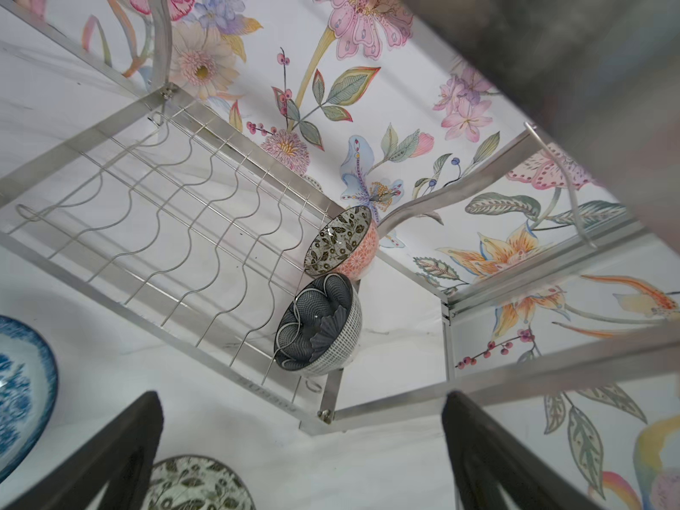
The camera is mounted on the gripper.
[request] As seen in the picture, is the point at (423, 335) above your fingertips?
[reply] yes
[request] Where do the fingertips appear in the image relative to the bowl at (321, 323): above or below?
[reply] below
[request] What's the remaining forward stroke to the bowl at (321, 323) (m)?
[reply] 0.214 m
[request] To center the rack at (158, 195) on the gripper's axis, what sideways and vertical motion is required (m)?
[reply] left 0.185 m; down 0.032 m
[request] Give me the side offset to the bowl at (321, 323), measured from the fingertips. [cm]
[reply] right 2.9 cm
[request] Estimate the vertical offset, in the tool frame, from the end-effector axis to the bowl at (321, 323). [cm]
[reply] down 15.7 cm
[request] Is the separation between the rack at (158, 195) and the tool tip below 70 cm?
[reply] yes
